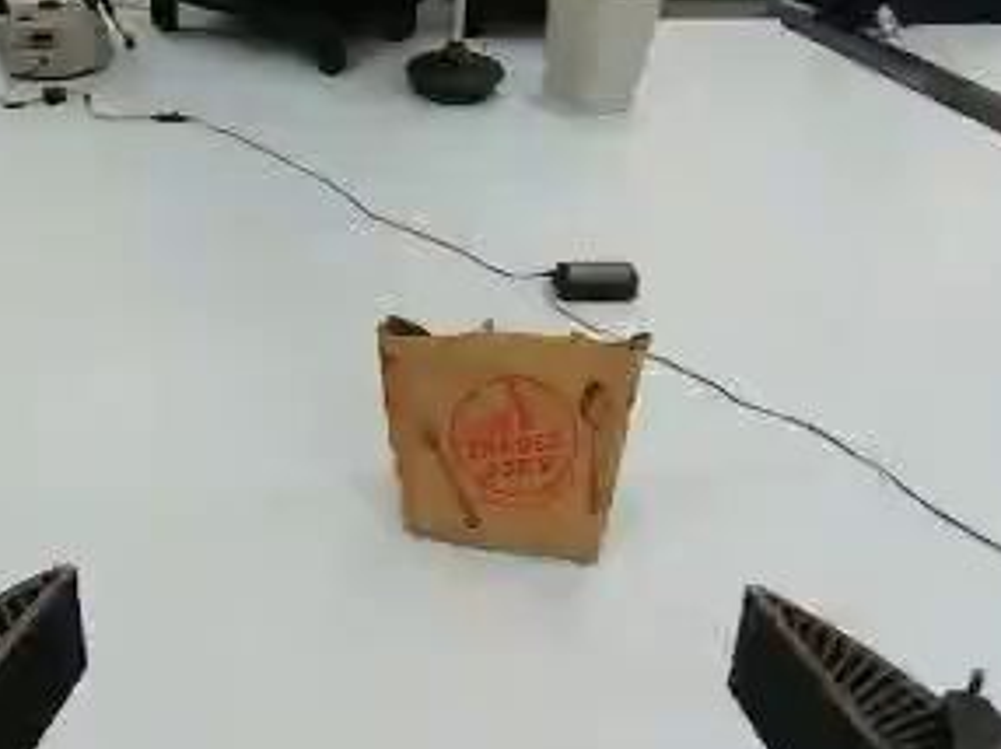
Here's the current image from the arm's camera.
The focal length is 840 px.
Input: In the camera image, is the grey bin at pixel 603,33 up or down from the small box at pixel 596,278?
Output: Up.
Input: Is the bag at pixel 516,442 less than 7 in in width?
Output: No.
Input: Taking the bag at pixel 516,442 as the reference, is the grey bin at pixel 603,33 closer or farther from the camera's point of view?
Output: Farther.
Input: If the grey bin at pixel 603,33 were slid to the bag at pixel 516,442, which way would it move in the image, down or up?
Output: Down.
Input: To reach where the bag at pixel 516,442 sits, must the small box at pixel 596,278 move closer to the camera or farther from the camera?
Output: Closer.
